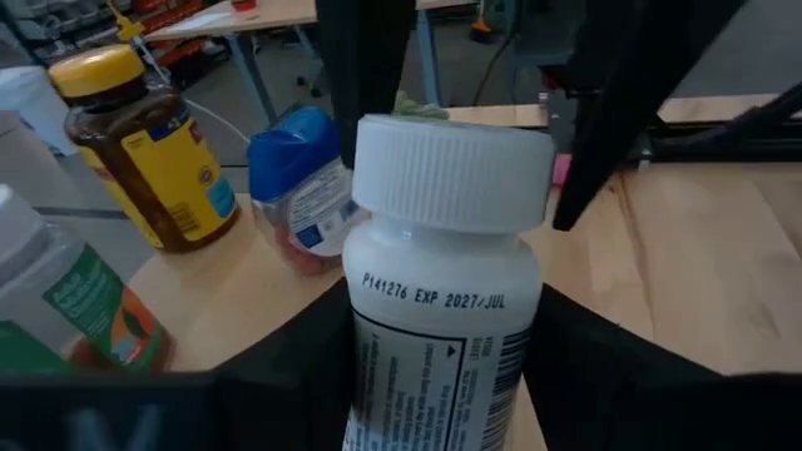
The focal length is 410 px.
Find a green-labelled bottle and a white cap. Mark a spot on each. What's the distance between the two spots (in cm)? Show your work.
Green-labelled bottle: pixel (63, 301), depth ≈ 16.8 cm
White cap: pixel (454, 176), depth ≈ 7.1 cm
Offset in the image plane ≈ 15.6 cm
Depth offset = 16.8 − 7.1 = 9.7 cm
Total distance = √(offset in the image plane² + depth offset²) = √(15.6² + 9.7²) = 18.4 cm
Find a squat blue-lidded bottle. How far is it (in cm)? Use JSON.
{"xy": [301, 188], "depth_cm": 21.9}
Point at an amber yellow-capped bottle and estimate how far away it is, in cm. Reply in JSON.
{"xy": [138, 138], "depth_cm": 24.5}
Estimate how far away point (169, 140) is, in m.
0.258
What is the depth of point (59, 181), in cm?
275.1
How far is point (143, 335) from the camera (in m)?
0.207
